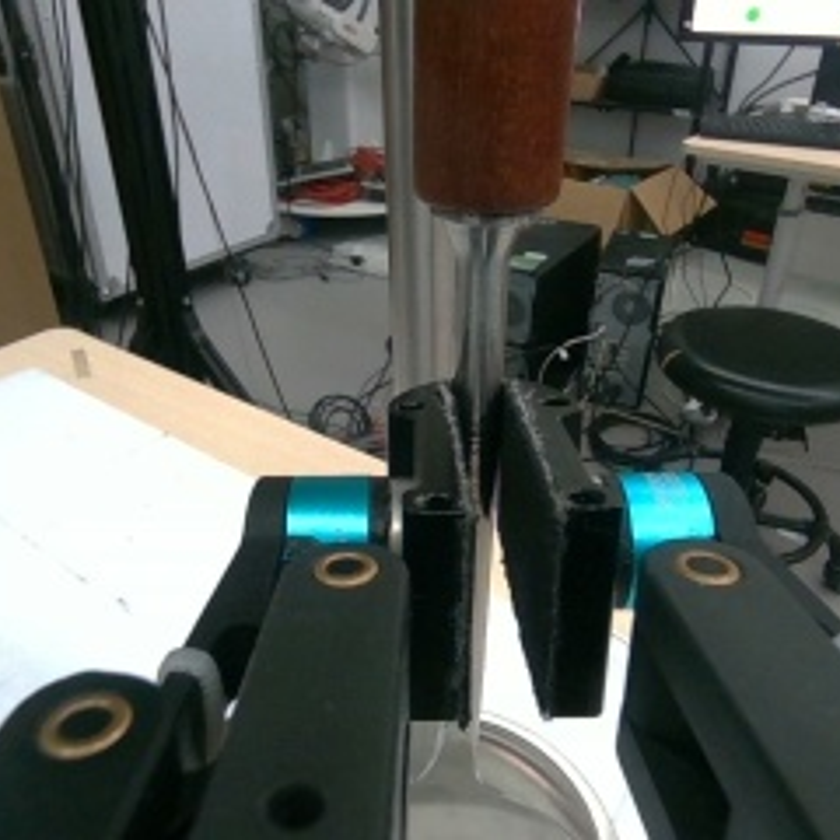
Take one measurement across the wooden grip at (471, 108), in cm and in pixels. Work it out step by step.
Physical size: about 2.0 cm
Endpoints: (414, 108), (565, 108)
Size in the image = 565 - 414 = 151 px
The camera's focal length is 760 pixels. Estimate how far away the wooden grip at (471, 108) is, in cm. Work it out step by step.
Distance = focal length * physical size / size in the image = 760 * 2.0 / 151 = 10.1 cm
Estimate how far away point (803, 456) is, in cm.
166.4
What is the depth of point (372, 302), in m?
2.531
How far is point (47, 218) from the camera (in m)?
2.131
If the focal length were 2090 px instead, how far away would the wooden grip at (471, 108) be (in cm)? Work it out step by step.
Distance = focal length * physical size / size in the image = 2090 * 2.0 / 151 = 27.7 cm
